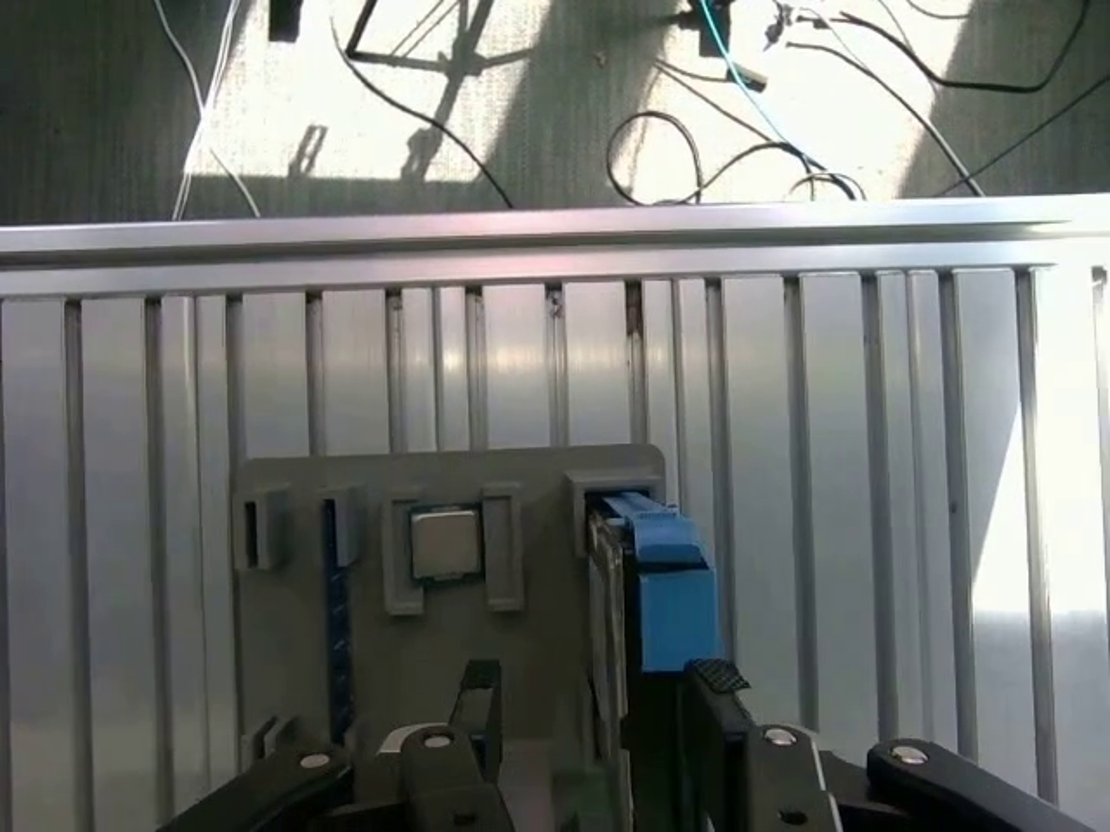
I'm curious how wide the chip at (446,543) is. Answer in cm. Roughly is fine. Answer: ~3cm
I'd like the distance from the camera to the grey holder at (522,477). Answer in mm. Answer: ~333mm
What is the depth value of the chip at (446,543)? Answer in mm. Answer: ~323mm
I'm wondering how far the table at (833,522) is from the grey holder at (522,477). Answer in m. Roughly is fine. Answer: ~0.16m
